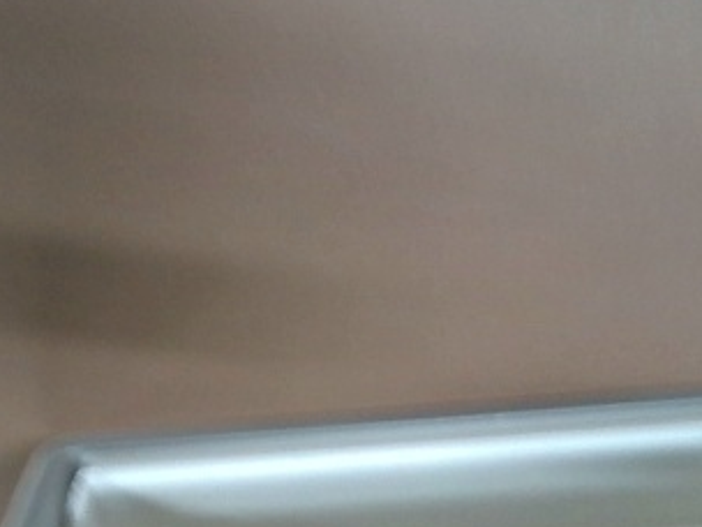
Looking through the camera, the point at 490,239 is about 32.1 cm away.
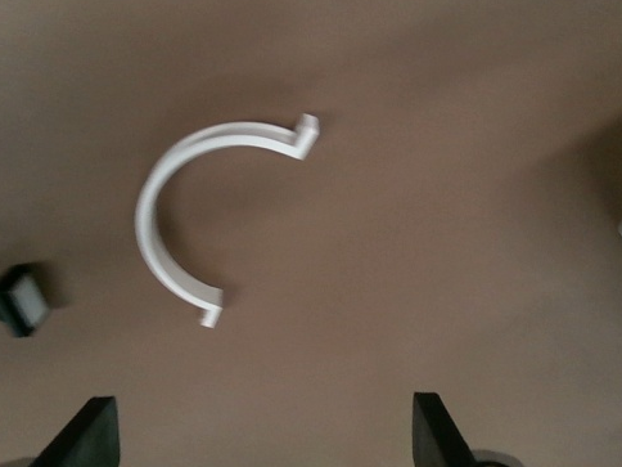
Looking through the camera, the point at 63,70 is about 32.2 cm away.
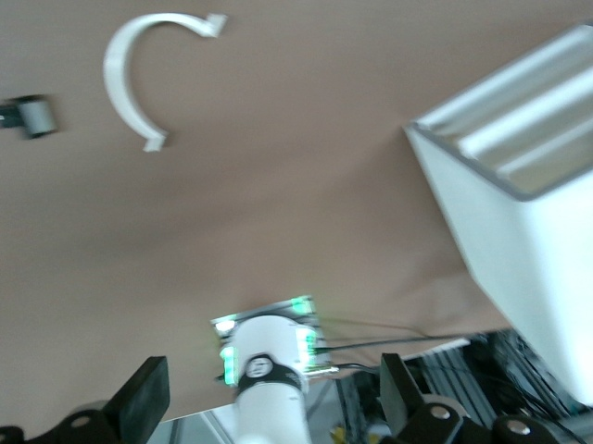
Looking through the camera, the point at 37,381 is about 72.4 cm away.
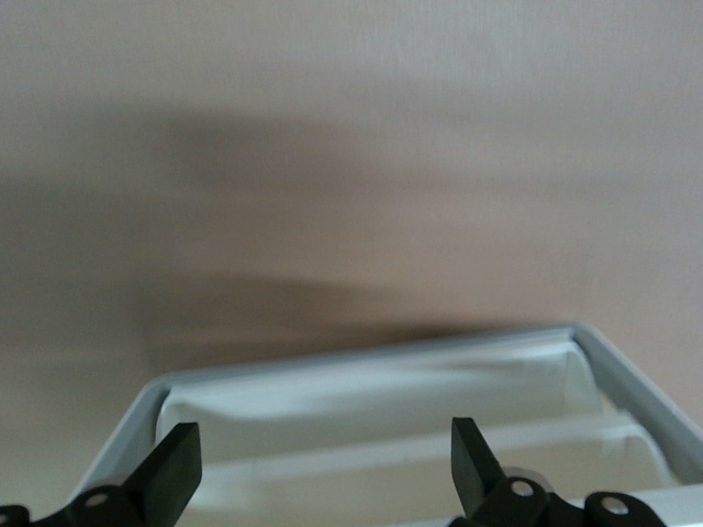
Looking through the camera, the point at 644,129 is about 22.1 cm away.
